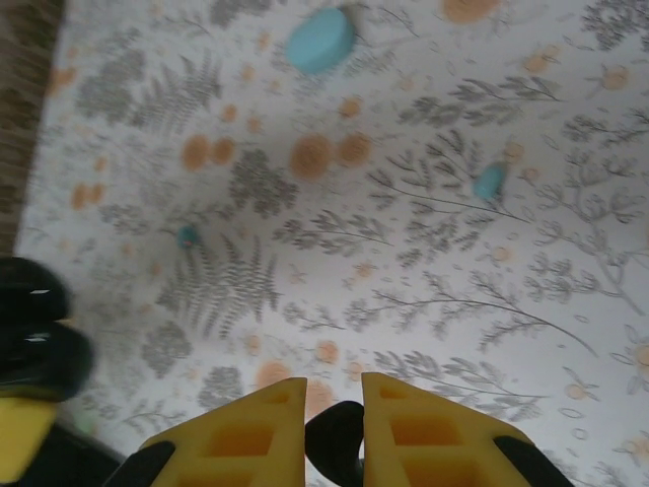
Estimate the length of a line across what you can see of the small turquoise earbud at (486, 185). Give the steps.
Real size ≈ 2.3 cm
Edges: (478, 196), (502, 168)
Size in pixels = √((502 − 478)² + (196 − 168)²) = 37 px
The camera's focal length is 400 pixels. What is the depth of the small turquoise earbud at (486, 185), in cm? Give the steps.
Depth = focal length × real size ÷ size in pixels = 400 × 2.3 ÷ 37 = 24.9 cm
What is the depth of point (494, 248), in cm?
25.8
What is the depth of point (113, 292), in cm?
45.3
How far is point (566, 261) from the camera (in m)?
0.237
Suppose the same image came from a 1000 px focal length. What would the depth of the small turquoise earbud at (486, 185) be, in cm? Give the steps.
Depth = focal length × real size ÷ size in pixels = 1000 × 2.3 ÷ 37 = 62.2 cm
